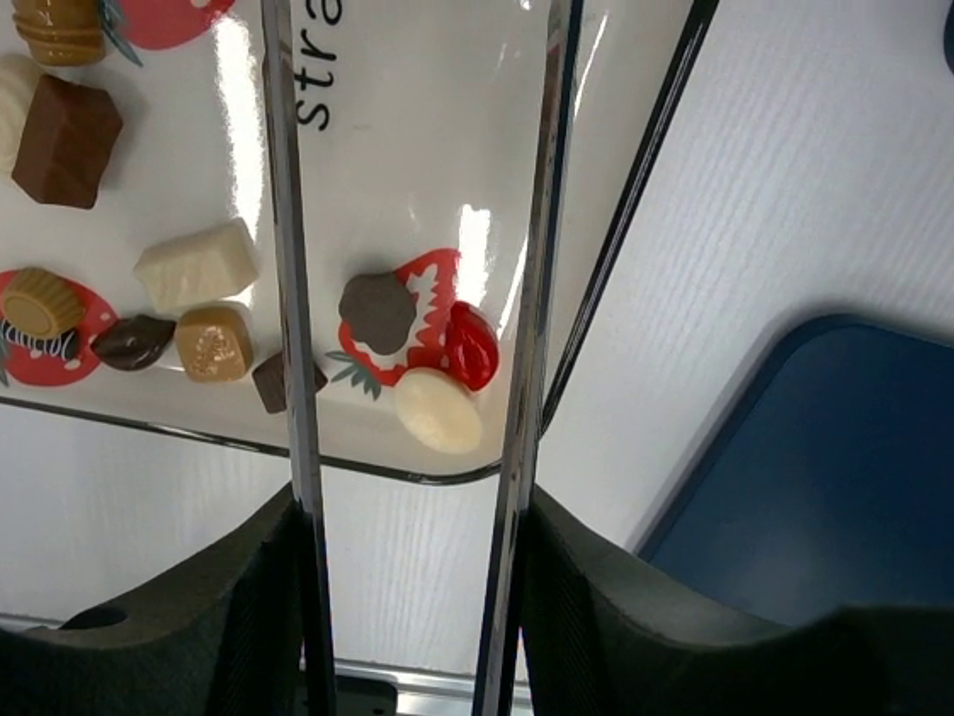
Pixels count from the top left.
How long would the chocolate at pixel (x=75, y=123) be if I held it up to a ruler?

1.4 inches

